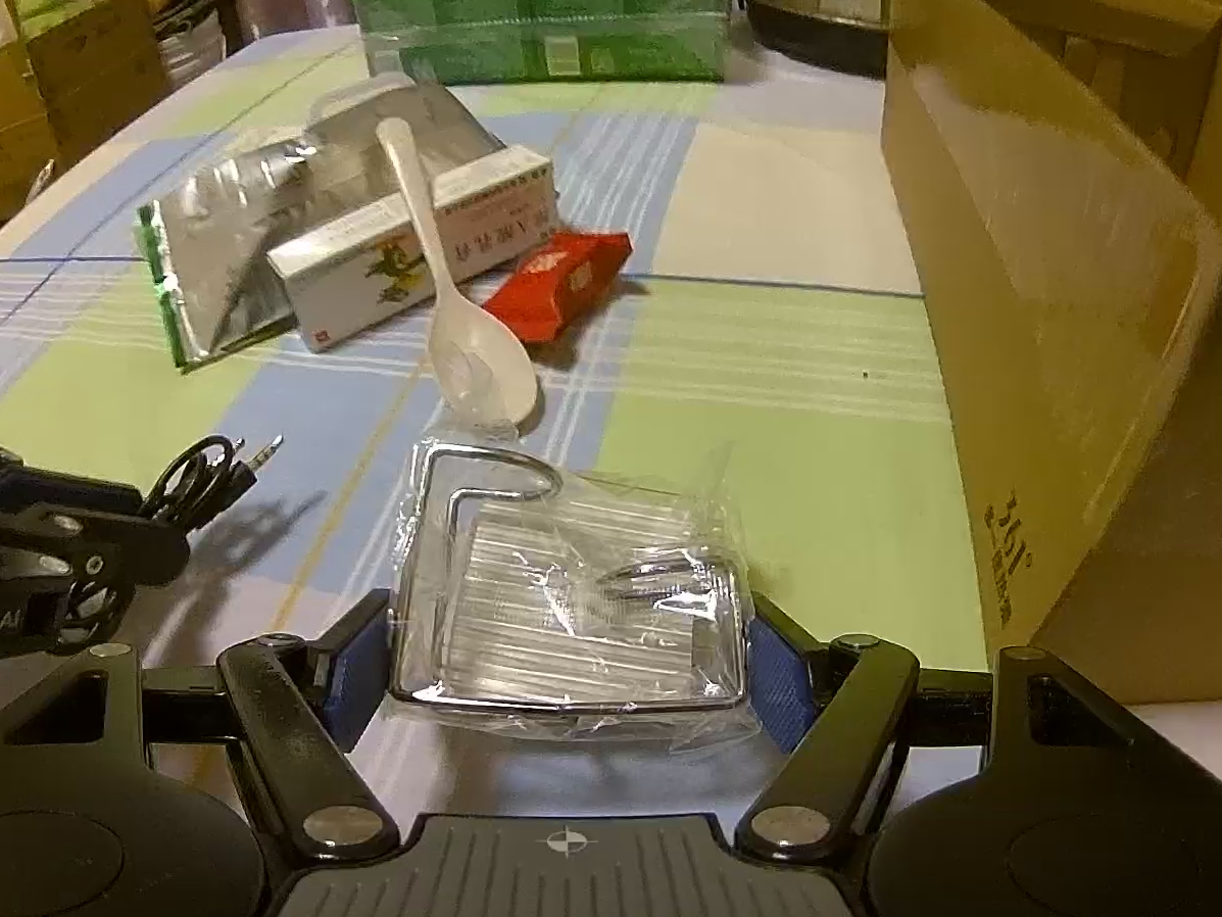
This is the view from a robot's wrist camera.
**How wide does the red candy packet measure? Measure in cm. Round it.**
3

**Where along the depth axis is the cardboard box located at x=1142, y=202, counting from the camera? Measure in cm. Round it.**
10

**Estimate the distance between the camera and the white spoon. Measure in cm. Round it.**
26

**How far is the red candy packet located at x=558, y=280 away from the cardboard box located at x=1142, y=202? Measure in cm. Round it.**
20

